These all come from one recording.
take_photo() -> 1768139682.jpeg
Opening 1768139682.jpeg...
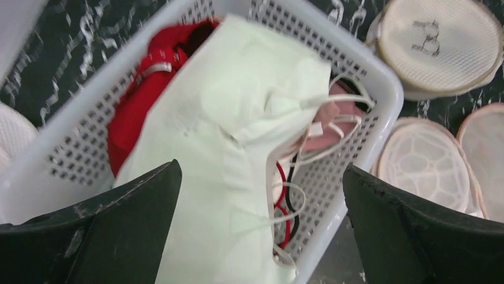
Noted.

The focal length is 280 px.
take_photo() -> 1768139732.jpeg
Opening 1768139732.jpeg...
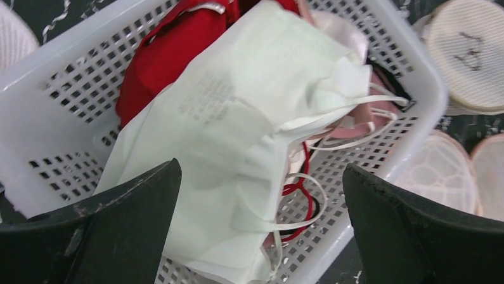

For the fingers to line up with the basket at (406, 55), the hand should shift 15.4 cm to the right.
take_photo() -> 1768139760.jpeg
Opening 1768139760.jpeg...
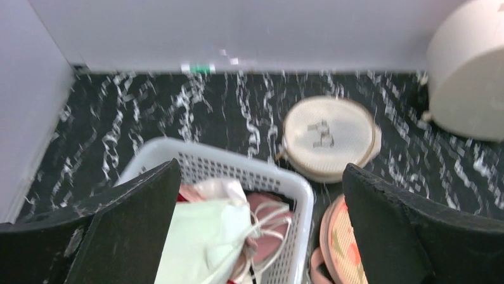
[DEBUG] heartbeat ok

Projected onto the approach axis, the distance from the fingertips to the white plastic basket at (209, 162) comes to 15.2 cm.
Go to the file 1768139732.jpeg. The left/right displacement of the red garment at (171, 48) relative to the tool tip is 6.8 cm to the left.
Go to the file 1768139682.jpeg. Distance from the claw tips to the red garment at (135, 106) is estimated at 15.2 cm.
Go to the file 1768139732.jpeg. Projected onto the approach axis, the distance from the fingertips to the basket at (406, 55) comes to 17.3 cm.
